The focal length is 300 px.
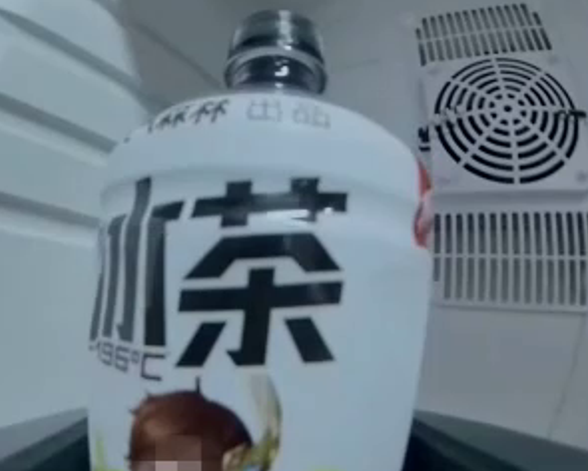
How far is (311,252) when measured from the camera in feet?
0.149

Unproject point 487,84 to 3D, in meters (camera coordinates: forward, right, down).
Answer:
(0.163, 0.118, -0.090)

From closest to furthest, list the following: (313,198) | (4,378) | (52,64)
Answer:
(313,198) < (4,378) < (52,64)

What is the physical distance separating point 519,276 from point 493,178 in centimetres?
5.3

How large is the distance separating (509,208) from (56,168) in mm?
223

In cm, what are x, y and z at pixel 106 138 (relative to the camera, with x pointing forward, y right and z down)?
(13.0, -9.2, -5.1)

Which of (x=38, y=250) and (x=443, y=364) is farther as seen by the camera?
(x=443, y=364)

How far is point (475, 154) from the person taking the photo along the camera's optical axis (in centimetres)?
16.0

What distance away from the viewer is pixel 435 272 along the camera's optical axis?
0.163 metres

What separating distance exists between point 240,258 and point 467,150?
16.8 cm

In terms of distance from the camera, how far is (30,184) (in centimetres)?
9.8

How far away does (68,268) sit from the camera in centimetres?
11.1

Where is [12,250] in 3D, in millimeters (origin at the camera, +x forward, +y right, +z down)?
(89, -112, 4)

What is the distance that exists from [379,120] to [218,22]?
0.140 metres

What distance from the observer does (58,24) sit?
0.105 m

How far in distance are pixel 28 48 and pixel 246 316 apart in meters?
0.156

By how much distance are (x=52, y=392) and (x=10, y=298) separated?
4.8 cm

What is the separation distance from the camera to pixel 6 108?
8.7 centimetres

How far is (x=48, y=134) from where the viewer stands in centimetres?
10.4

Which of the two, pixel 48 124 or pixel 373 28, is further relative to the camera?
pixel 373 28

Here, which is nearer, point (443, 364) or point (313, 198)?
point (313, 198)

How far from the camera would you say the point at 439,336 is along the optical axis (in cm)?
15.4

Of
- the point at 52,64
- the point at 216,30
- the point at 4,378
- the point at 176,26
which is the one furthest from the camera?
the point at 216,30
